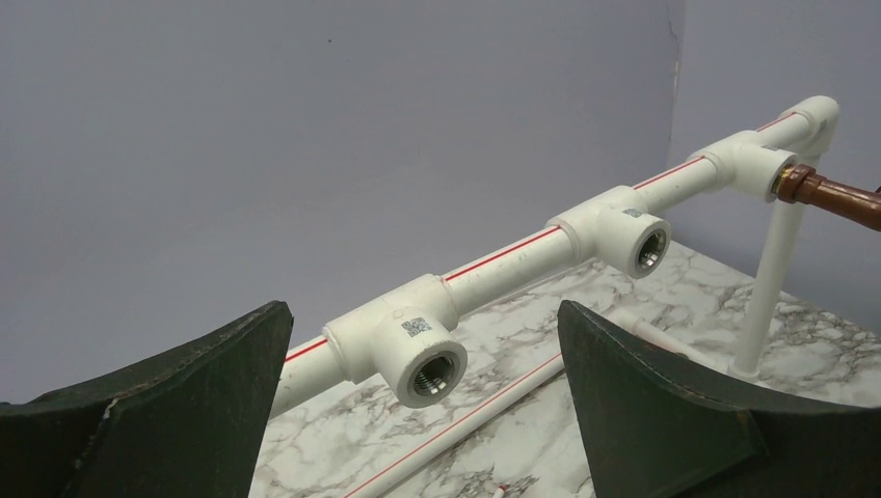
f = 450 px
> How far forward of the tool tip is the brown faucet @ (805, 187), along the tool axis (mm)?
146 millimetres
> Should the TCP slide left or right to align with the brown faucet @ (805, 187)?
right
